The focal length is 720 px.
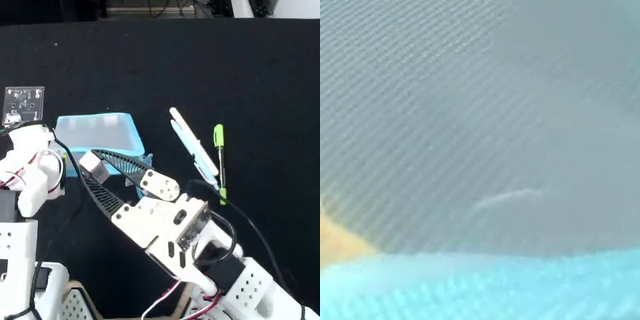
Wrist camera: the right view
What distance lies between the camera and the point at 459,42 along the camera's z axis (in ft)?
0.78

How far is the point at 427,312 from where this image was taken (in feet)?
0.30

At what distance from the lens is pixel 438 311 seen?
0.305ft

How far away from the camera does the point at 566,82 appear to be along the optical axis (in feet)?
0.76

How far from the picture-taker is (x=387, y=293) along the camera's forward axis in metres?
0.09

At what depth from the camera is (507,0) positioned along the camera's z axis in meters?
0.25

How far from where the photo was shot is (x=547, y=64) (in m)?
0.24

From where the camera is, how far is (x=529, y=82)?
23.1cm
